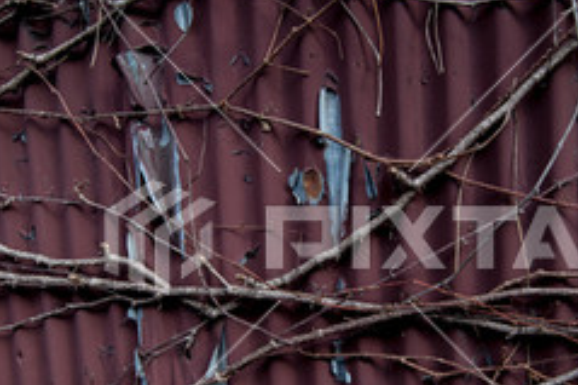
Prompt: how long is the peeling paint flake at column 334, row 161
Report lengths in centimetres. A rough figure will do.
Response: roughly 22 cm

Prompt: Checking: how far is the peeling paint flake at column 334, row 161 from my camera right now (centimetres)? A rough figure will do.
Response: roughly 81 cm

